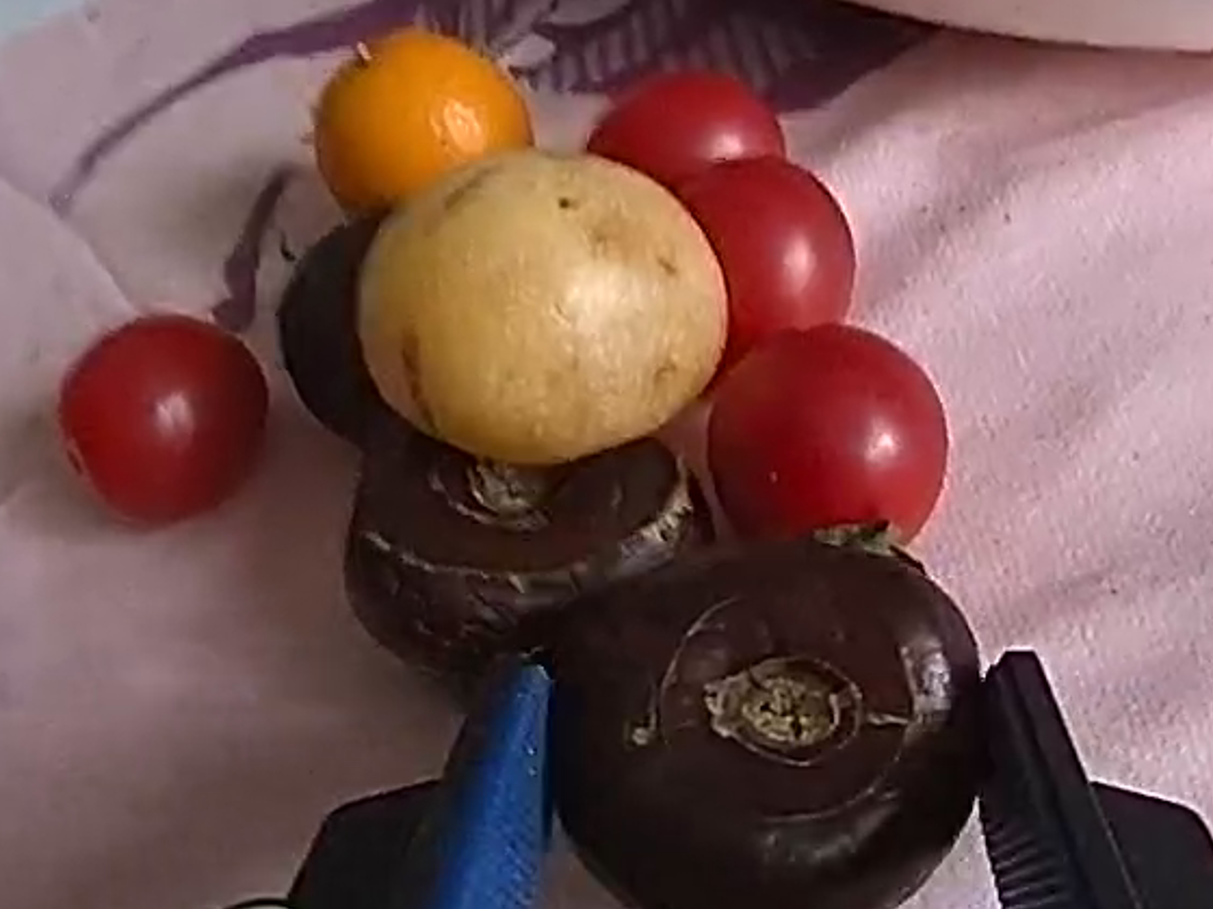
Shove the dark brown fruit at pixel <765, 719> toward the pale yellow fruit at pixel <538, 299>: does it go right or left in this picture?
left
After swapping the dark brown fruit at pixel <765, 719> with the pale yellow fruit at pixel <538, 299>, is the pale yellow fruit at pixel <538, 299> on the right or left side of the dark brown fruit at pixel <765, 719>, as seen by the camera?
right
